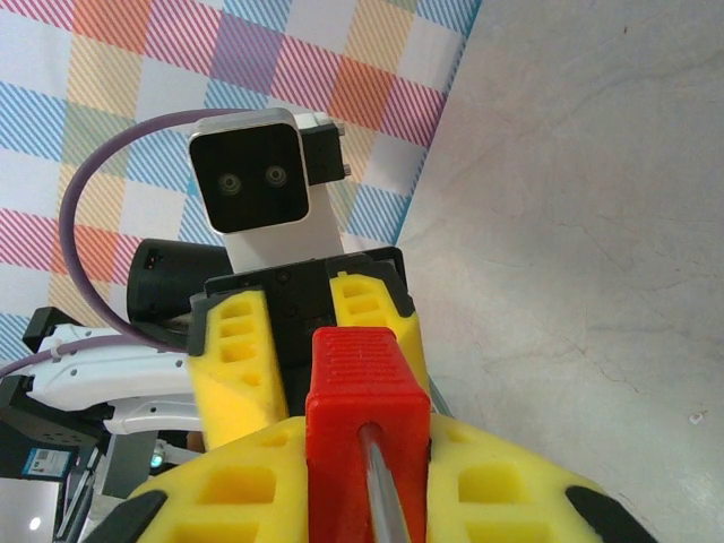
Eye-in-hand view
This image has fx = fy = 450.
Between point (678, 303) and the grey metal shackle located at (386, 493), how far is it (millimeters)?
The direct distance between the grey metal shackle located at (386, 493) and point (678, 303) works out to 288mm.
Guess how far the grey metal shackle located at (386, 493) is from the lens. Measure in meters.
In camera coordinates, the grey metal shackle located at (386, 493) has a depth of 0.061m.
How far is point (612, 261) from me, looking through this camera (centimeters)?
Relative to the camera, point (612, 261) sits at a depth of 32.5cm.
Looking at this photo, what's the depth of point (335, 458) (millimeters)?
In camera coordinates, point (335, 458) has a depth of 74mm.
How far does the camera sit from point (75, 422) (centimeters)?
Looking through the camera, point (75, 422) is about 39.4cm away.
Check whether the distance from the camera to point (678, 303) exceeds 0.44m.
no
